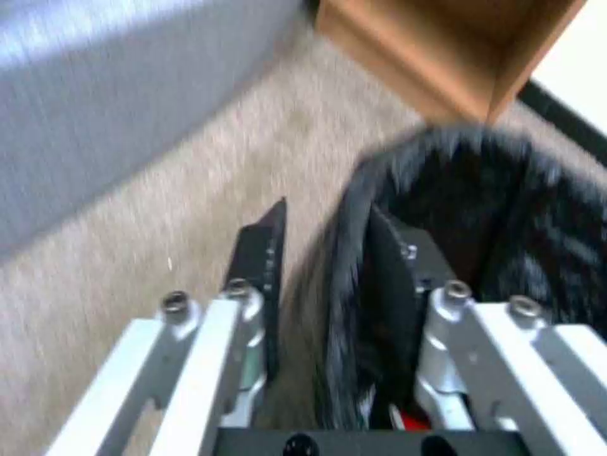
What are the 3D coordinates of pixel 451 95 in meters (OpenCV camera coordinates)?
(0.295, -0.197, 0.617)

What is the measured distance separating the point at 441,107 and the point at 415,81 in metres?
0.07

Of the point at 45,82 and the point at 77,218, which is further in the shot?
the point at 77,218

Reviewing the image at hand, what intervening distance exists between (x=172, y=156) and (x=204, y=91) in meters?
0.08

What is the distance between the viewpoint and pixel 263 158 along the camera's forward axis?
1.630 feet

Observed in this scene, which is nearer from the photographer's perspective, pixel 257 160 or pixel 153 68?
pixel 153 68

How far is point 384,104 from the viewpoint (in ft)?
2.13

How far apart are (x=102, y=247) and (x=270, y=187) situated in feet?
0.75

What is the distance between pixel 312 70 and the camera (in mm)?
632

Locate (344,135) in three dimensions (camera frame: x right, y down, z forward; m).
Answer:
(0.076, -0.127, 0.575)

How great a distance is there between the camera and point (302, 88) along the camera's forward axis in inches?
23.53

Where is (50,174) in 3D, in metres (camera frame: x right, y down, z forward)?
(-0.249, -0.039, 0.300)

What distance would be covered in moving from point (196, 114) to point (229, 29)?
9.9 centimetres

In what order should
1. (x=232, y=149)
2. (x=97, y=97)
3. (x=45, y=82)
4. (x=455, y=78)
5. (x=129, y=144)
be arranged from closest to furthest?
(x=45, y=82), (x=97, y=97), (x=129, y=144), (x=232, y=149), (x=455, y=78)

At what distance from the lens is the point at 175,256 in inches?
15.18

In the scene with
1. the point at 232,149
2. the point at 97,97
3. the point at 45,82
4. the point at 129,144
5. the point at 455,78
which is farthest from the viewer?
the point at 455,78

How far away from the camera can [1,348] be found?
297mm

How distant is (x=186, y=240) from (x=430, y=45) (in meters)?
0.61

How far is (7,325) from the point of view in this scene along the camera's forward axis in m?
0.31

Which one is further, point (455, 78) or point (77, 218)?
point (455, 78)

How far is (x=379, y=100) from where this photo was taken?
651 mm

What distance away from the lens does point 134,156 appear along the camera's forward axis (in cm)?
38.2

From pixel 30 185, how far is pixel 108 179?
8.2cm
